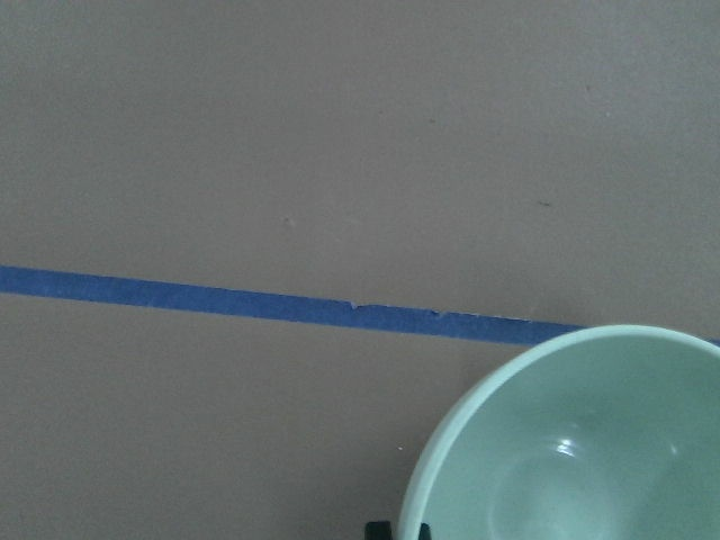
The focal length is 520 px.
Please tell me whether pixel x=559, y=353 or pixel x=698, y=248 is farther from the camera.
Pixel x=698, y=248
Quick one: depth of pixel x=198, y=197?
Around 20.3 cm
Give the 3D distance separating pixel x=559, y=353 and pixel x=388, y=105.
Around 11.7 cm
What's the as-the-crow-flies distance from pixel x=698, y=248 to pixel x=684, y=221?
Around 1.2 cm
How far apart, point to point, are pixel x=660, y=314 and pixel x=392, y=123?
Around 13.2 cm
